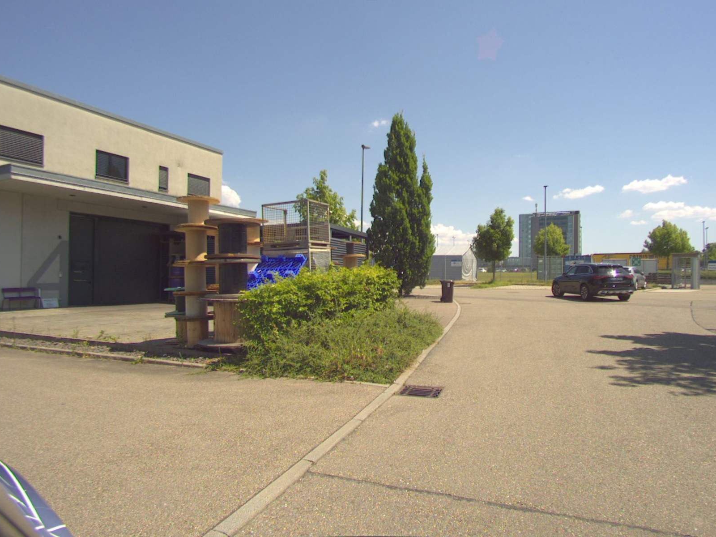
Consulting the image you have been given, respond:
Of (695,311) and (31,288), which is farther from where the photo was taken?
(31,288)

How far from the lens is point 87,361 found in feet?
26.4

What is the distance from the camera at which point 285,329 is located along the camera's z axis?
711 cm

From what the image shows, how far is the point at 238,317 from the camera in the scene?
26.1ft

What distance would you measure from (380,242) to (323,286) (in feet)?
48.5

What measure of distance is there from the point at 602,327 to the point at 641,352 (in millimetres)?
3184

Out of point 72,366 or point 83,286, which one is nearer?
point 72,366

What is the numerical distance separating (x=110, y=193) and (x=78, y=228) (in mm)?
3684

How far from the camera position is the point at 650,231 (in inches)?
2917

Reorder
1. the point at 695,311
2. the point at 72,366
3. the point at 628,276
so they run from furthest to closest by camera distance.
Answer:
the point at 628,276 → the point at 695,311 → the point at 72,366

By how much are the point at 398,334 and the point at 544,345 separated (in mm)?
2770

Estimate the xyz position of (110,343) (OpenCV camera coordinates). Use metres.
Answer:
(-4.95, 1.46, 9.15)

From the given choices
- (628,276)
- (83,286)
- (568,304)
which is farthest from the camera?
(83,286)

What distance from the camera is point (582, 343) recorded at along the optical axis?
815cm

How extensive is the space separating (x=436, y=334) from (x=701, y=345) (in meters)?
4.57

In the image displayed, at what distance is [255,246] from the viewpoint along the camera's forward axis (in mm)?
10345

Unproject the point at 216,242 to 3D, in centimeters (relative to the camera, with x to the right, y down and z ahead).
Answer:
(-293, -53, 940)

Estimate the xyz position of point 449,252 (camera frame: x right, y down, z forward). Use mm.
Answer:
(11090, -1858, 53216)

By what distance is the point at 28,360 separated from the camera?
27.2ft

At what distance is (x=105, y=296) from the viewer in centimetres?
2235

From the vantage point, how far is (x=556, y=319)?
38.3 feet

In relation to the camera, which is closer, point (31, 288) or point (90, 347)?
point (90, 347)

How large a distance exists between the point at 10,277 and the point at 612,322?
2175 cm
